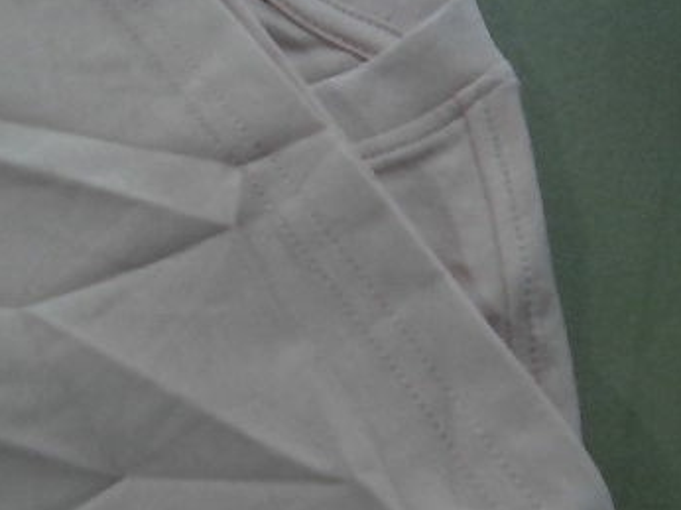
please estimate depth for the cloth located at column 107, row 316
Answer in inches. Answer in JSON.

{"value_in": 7.1}

Let me know the depth of point column 372, row 249. Answer in inches. Answer in JSON.

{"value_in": 7.1}

Give me the range from the camera to point column 207, row 18. Answer in inches. Answer in JSON.

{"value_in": 7.9}

depth of point column 522, row 227
Answer in inches. Answer in JSON.

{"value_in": 7.1}

Looking at this photo, what's the depth of point column 583, row 132? Answer in inches. Answer in JSON.

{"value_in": 7.4}

